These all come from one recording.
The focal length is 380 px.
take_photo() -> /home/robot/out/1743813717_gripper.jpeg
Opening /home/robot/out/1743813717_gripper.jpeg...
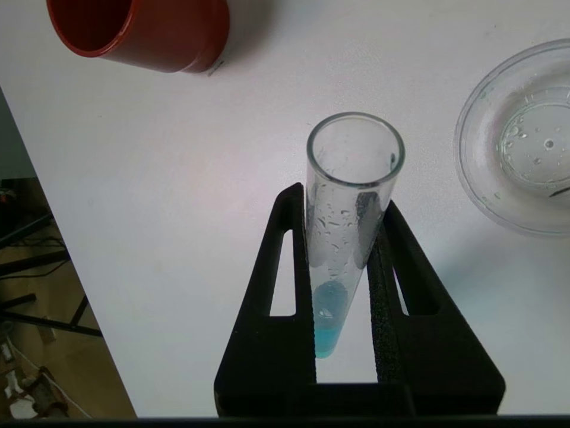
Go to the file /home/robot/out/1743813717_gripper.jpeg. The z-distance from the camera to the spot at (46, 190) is 42.4 centimetres.
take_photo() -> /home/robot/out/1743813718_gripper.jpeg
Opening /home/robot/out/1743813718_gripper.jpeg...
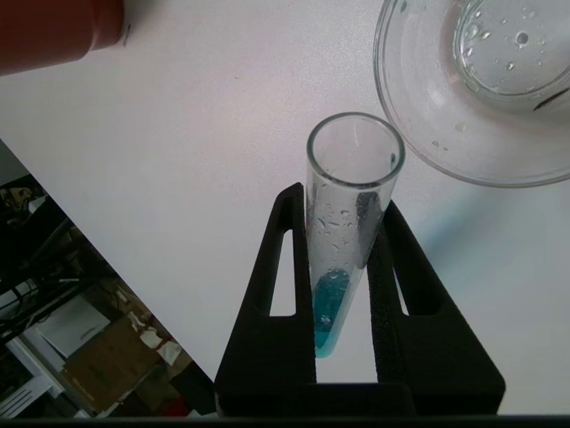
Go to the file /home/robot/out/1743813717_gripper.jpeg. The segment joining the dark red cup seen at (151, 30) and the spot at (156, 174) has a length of 14.4 centimetres.
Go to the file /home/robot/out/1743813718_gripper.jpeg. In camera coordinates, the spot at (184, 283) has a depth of 37.3 centimetres.
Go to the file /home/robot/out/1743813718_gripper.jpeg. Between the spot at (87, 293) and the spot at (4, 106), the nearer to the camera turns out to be the spot at (4, 106).
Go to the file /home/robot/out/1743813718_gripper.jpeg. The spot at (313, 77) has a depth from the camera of 20.0 centimetres.
